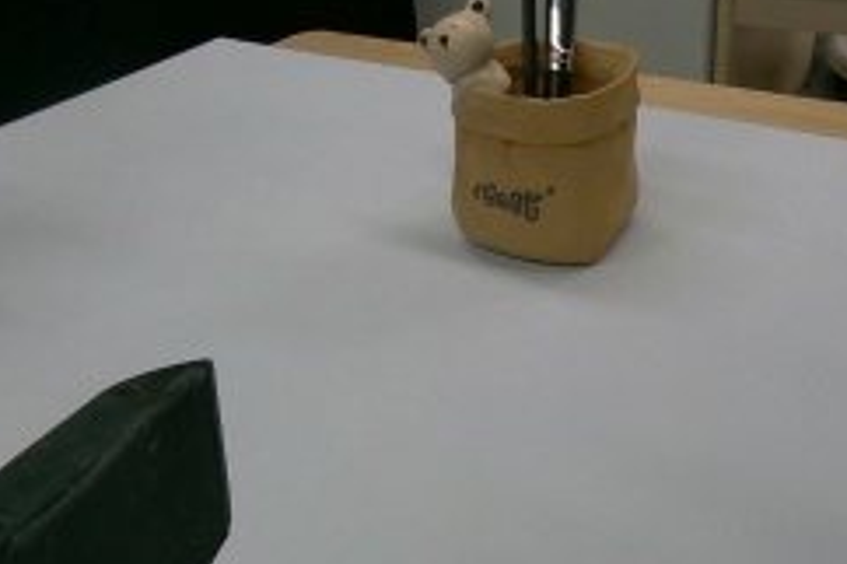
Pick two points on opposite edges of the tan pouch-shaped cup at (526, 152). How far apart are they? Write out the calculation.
Actual size ≈ 7.3 cm
Opposite edges: (456, 152), (631, 152)
Apparent size = 631 - 456 = 175 px
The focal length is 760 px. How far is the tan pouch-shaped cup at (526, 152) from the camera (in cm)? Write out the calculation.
Depth = focal length · actual size / apparent size = 760 · 7.3 / 175 = 31.7 cm
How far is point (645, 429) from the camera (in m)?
0.255
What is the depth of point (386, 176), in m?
0.424
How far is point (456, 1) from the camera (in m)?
1.711
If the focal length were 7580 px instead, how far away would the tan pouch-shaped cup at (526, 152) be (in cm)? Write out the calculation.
Depth = focal length · actual size / apparent size = 7580 · 7.3 / 175 = 316.2 cm
